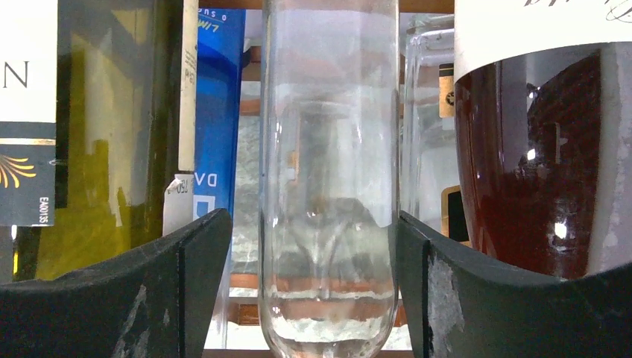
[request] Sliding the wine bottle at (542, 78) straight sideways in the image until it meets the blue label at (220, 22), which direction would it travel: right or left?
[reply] Left
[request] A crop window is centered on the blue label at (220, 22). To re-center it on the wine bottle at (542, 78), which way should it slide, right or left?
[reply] Right
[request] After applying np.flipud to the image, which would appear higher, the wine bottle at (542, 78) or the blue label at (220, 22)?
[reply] The wine bottle
